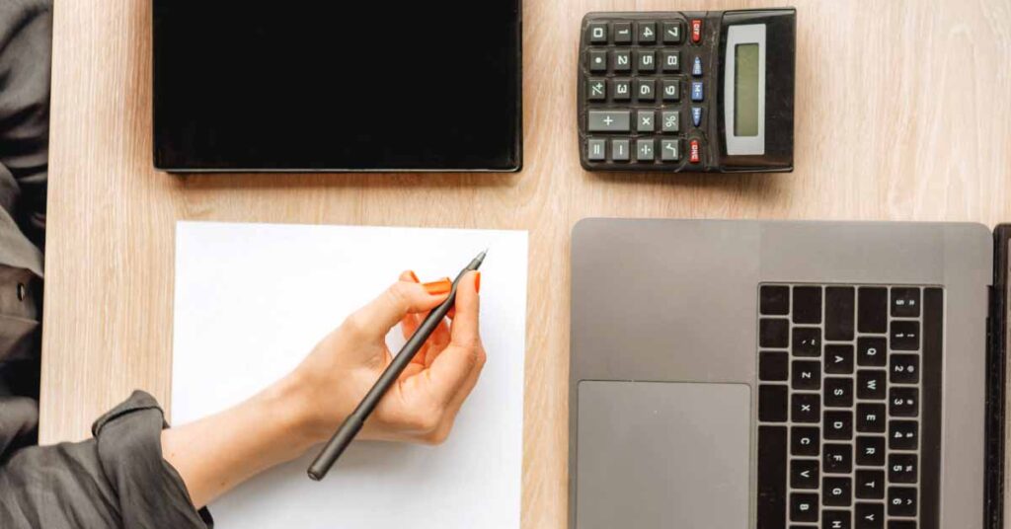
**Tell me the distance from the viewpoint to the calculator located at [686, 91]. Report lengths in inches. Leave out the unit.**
20.7

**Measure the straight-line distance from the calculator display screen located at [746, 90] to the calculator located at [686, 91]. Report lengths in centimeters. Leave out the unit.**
3.4

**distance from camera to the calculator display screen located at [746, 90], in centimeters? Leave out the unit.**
52.6

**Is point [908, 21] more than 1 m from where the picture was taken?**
No.

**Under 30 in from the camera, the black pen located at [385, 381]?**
Yes.

